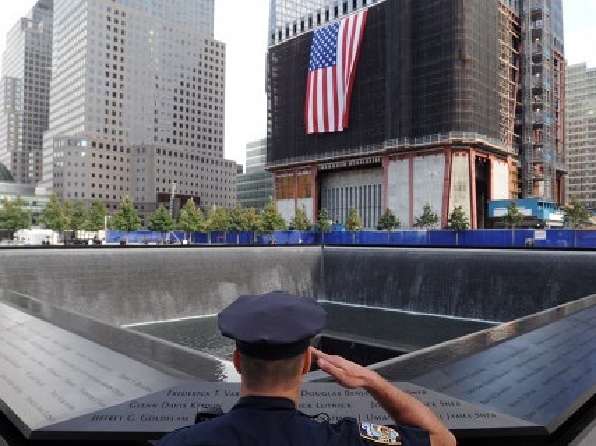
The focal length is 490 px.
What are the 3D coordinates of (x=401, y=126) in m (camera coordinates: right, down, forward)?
(16.62, -15.57, 78.73)

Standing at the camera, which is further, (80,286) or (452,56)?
(452,56)

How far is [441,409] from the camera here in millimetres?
2773

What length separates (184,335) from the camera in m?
24.0

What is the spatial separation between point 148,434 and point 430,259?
29.1m

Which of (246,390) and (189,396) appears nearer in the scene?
(246,390)

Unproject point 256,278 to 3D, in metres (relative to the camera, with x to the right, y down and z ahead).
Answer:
(-2.72, 3.61, 32.28)

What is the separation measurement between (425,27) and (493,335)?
82.4 meters

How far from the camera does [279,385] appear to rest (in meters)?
1.70

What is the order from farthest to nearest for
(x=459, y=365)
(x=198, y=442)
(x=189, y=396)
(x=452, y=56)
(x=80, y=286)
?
(x=452, y=56)
(x=80, y=286)
(x=459, y=365)
(x=189, y=396)
(x=198, y=442)

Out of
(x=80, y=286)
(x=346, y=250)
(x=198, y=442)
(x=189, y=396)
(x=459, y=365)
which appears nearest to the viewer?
(x=198, y=442)

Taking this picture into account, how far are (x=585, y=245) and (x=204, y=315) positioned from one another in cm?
3220

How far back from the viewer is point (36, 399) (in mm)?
3263

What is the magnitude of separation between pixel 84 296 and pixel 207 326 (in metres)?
6.16

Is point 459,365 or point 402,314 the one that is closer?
point 459,365

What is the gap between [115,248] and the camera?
26966mm

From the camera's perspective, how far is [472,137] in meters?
72.6

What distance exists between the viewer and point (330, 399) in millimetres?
2950

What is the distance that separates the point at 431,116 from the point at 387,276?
51.2 meters

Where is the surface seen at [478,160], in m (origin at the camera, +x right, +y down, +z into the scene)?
(28.94, -9.96, 78.35)

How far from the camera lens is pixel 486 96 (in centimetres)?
7695

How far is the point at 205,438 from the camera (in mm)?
1502

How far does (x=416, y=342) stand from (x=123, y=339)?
19364 millimetres
